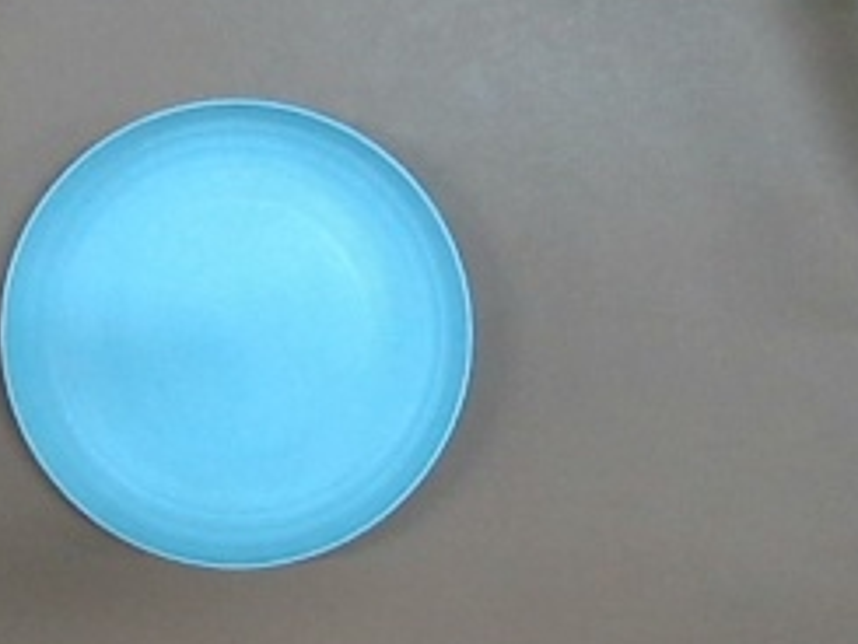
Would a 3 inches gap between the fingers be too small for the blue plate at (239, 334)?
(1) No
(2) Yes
2
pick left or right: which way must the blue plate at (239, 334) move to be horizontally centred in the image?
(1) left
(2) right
2
